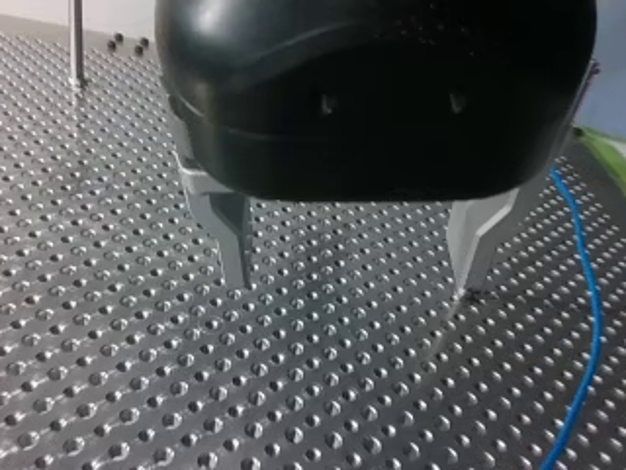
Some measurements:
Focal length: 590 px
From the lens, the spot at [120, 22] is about 30.4 inches away.
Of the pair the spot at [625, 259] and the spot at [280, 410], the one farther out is the spot at [625, 259].
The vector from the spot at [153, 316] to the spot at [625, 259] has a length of 15.4 inches.
